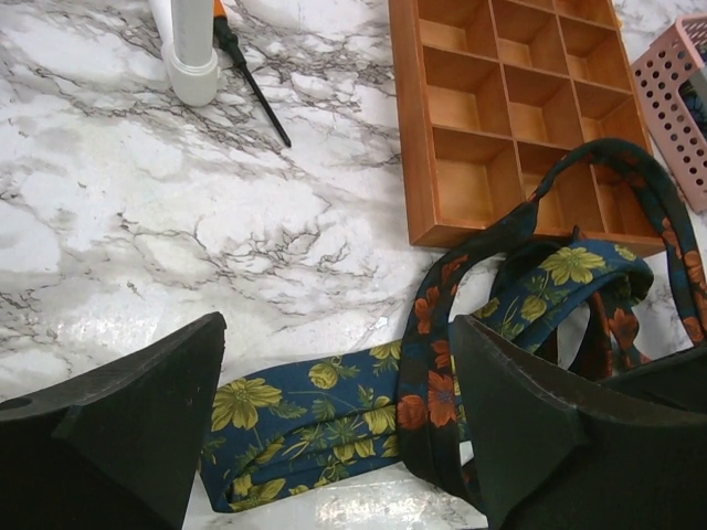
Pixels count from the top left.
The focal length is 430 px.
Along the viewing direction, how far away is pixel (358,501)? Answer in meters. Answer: Maybe 0.30 m.
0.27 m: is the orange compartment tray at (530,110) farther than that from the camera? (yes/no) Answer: Yes.
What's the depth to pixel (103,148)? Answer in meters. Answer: The depth is 0.32 m.
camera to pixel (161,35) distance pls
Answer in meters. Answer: It's about 0.34 m away.
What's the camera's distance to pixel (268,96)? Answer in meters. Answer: It's roughly 0.37 m from the lens.
